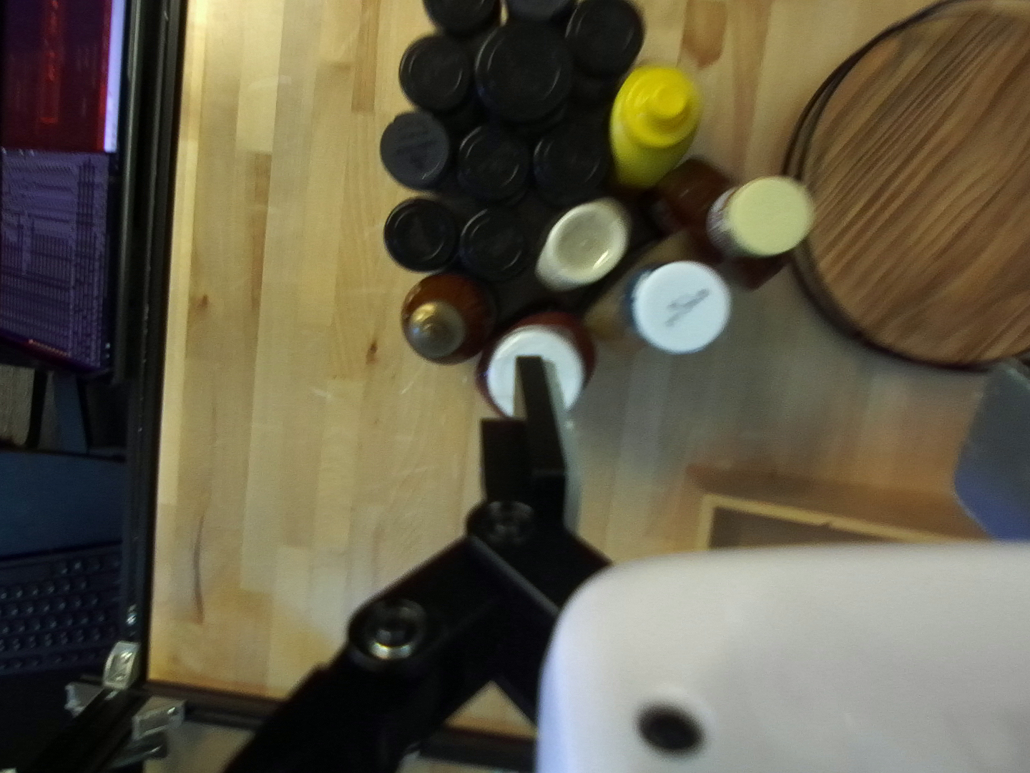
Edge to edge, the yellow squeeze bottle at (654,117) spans 4.6 cm.
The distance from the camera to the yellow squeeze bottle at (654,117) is 38.5 cm.
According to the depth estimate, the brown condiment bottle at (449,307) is 40.8 cm from the camera.
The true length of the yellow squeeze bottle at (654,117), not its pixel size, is 6.6 cm.
